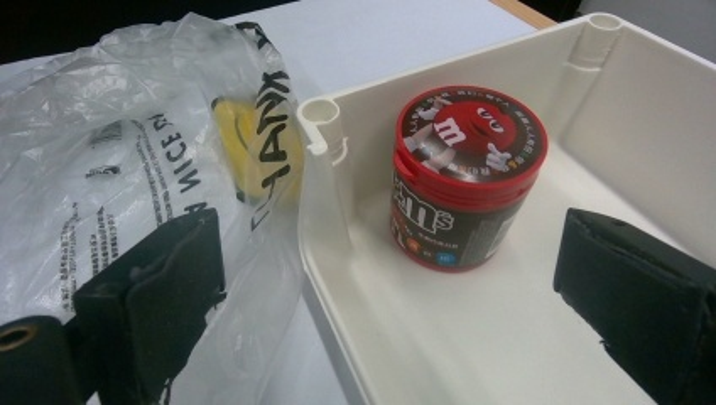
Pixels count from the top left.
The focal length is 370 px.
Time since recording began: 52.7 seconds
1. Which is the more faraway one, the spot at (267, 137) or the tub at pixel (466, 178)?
the spot at (267, 137)
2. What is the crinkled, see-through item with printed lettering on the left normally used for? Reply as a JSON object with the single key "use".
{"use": "carrying shopping or other items"}
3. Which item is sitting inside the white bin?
The M&M's container is sitting inside the white bin.
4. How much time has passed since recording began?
52.7 seconds have passed since recording began.
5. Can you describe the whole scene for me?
A round M&M's container with a red lid stands in a white plastic bin on a pale tabletop. A crumpled translucent plastic bag with black lettering and a yellow patch lies to the left of the bin. Two dark gripper fingers reach in from the lower left and right edges.
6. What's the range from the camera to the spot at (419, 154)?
about 15.0 centimetres
